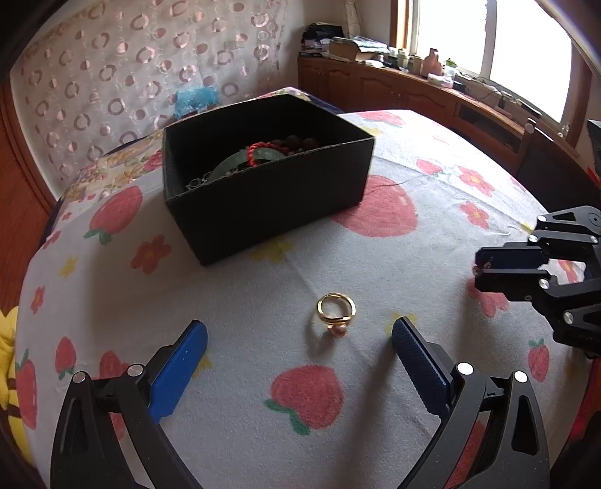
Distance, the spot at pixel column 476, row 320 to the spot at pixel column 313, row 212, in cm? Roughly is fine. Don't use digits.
thirteen centimetres
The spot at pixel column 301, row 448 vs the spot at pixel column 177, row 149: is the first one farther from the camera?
no
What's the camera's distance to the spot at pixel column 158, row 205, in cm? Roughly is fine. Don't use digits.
eighteen centimetres
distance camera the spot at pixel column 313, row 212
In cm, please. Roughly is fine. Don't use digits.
fifteen centimetres
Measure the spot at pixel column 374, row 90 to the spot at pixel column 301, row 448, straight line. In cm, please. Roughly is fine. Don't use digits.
one hundred seventy centimetres
